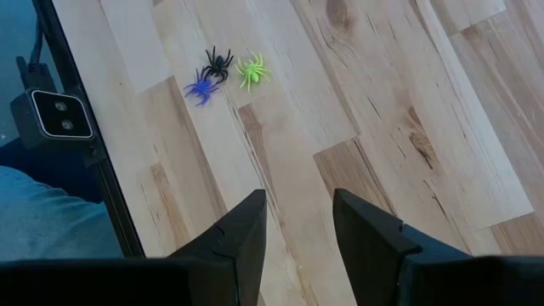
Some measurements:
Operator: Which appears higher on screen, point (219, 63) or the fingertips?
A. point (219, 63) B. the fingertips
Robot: A
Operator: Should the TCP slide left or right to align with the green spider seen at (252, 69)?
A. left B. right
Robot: A
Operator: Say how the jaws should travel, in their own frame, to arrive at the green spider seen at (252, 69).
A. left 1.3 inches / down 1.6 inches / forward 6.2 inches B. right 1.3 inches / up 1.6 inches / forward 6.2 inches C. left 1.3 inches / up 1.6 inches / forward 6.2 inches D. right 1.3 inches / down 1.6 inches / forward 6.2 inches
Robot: C
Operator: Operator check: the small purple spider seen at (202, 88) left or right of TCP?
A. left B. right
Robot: A
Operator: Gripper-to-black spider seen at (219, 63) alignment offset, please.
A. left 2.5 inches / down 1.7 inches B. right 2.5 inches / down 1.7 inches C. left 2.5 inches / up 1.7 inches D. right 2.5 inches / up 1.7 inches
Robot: C
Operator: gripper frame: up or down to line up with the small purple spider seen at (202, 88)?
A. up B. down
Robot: A
